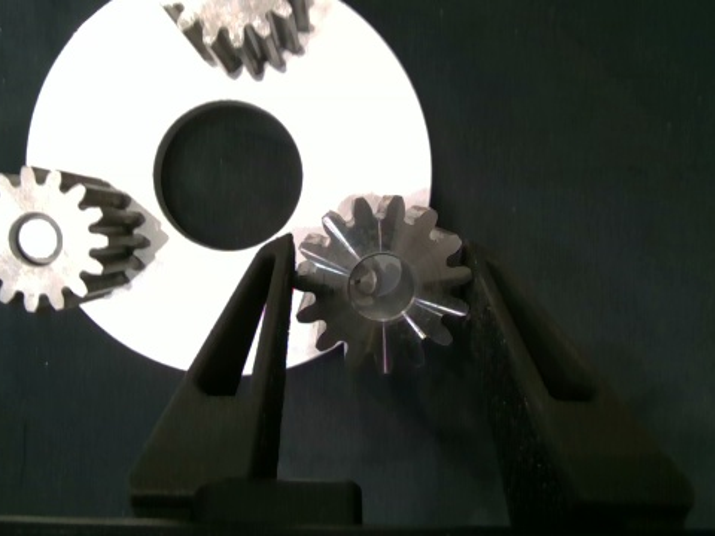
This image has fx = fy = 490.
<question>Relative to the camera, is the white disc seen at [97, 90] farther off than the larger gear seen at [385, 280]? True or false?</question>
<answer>true</answer>
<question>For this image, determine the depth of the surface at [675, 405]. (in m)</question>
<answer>Estimated at 0.19 m.</answer>
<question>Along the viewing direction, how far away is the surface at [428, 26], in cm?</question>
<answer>I'd estimate 17 cm.</answer>
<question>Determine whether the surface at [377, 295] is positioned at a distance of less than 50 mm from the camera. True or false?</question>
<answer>false</answer>
